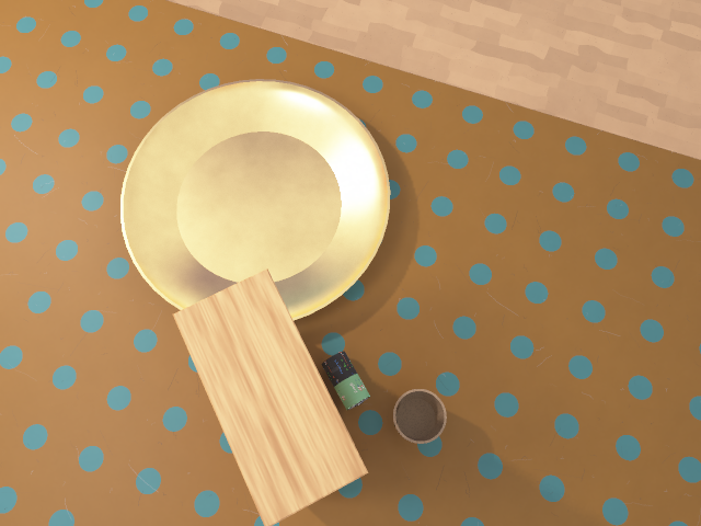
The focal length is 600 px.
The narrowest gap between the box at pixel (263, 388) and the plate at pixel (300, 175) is 0.3 inches.
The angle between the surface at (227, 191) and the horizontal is 0°.
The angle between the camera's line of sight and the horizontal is 72°.
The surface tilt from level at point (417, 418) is 0°.
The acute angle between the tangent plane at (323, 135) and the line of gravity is 67°.
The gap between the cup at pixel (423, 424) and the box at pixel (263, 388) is 1.6 inches.
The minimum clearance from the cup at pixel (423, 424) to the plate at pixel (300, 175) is 4.4 inches.
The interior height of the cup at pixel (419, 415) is 1.3 inches.
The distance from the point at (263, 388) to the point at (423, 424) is 9.9 inches.
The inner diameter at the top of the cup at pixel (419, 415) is 1.7 inches.
